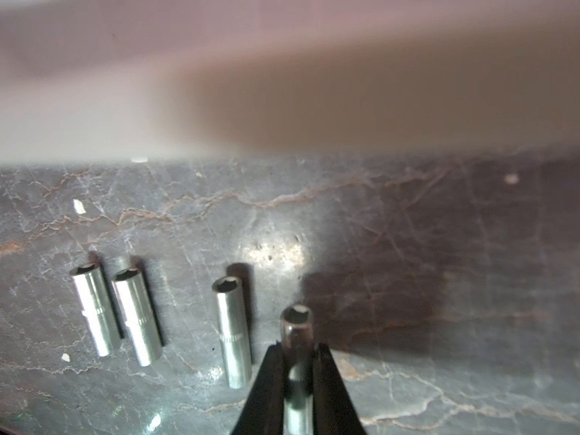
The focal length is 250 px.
If a robot told to pick up whichever of the thick long socket seen at (129, 283) or the thin long socket seen at (228, 291) is on the right grabbed the wrong one, which did it grab? -> the thick long socket
If the image were flipped horizontally, which would be further left, the thin long socket seen at (228, 291) or the thick long socket seen at (129, 283)? -> the thin long socket
